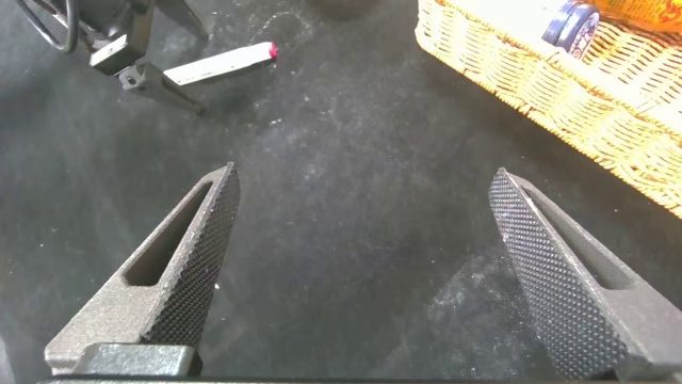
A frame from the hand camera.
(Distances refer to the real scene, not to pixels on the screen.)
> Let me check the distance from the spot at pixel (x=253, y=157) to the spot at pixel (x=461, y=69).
Approximately 0.196 meters.
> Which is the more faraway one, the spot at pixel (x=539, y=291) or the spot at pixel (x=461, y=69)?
That would be the spot at pixel (x=461, y=69).
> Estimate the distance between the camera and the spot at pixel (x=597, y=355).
About 0.075 meters from the camera.
